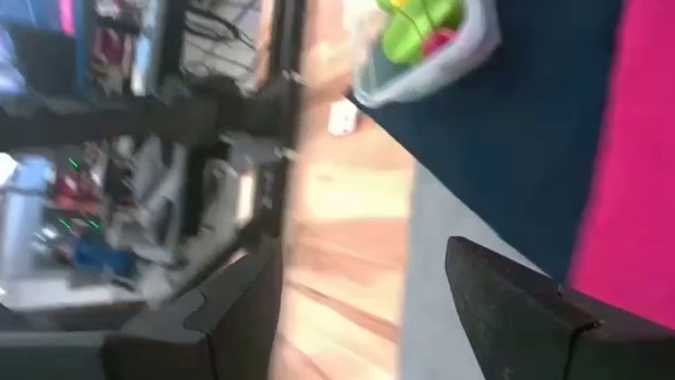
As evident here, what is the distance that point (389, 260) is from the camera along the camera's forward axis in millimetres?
342

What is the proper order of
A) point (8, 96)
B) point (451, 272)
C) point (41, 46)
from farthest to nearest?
point (41, 46)
point (8, 96)
point (451, 272)

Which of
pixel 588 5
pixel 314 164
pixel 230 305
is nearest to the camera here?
pixel 230 305

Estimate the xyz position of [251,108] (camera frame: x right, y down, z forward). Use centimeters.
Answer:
(-11.4, -10.8, 50.3)

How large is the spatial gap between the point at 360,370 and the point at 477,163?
0.724 feet

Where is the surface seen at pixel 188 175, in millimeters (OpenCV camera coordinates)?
(-314, -31, 793)

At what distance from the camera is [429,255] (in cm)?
30.3

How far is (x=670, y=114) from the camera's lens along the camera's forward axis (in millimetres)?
181

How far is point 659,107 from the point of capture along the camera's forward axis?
0.185 metres

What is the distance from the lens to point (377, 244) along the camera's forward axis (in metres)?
0.358

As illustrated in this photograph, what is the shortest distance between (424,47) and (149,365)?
0.929ft

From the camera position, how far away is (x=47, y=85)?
35.66 inches

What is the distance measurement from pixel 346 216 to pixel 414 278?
4.53 inches

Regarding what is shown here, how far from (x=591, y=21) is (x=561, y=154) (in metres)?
0.077

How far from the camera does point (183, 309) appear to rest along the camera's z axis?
6.6 cm

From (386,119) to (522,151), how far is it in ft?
0.469

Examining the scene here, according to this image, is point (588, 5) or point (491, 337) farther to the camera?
point (588, 5)

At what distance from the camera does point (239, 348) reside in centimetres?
7.0

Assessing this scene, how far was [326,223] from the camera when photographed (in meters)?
0.436

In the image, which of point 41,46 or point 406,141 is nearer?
point 406,141

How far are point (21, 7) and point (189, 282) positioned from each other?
0.657 m

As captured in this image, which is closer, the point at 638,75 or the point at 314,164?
the point at 638,75

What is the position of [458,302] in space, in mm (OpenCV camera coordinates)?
(31, 29, 99)
